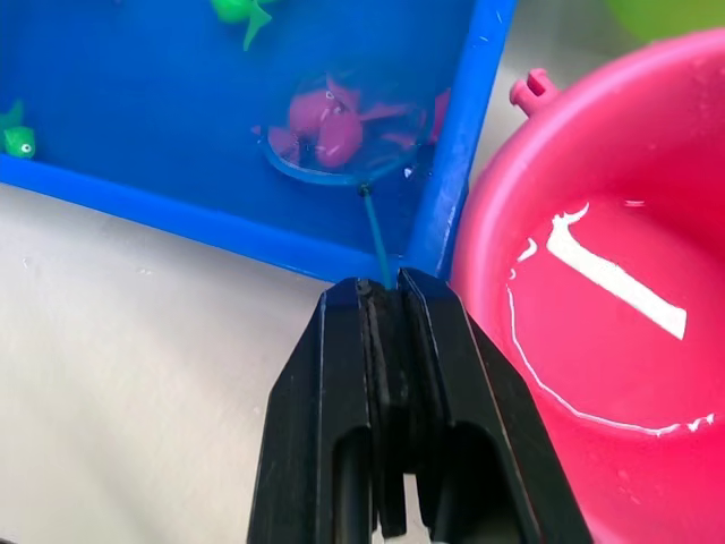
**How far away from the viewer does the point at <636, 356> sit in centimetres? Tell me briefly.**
15.0 cm, roughly.

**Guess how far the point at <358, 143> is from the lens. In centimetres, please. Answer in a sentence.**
It's about 17.5 cm away.

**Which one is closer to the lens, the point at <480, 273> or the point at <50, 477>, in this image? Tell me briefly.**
The point at <480, 273>, it seems.

